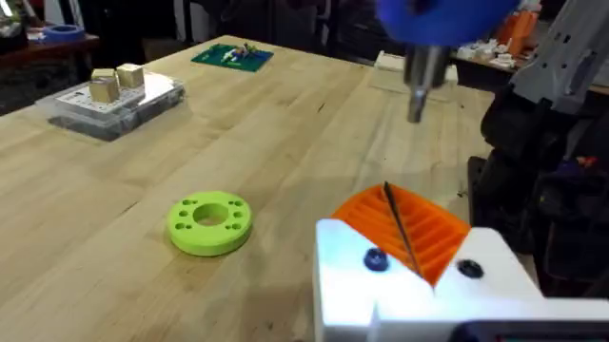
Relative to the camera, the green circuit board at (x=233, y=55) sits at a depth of 34.5 inches.
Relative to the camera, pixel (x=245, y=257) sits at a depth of 14.1 inches.
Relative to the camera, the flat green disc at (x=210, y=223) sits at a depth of 15.4 inches.
